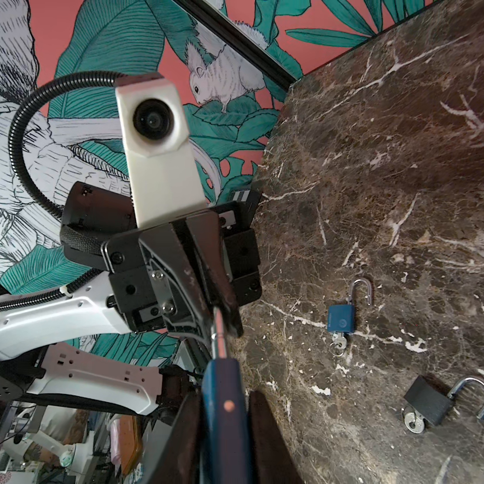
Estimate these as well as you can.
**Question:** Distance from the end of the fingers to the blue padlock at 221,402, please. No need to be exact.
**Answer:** About 0.02 metres

